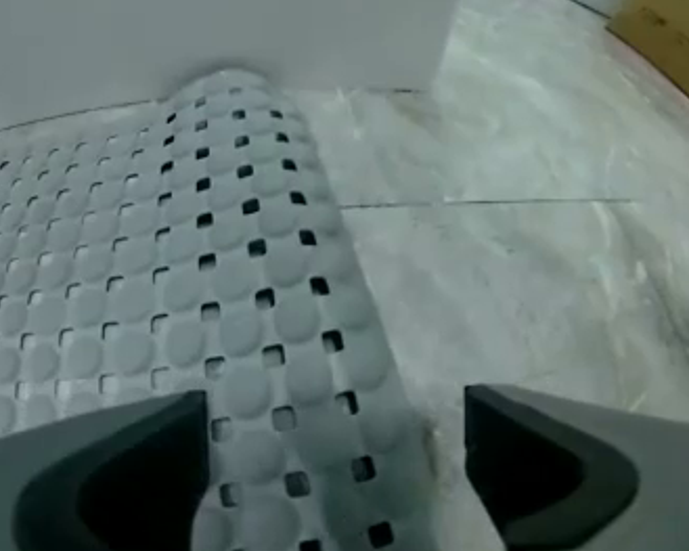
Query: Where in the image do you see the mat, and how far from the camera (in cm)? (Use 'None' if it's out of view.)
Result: (285, 405), 12.9 centimeters
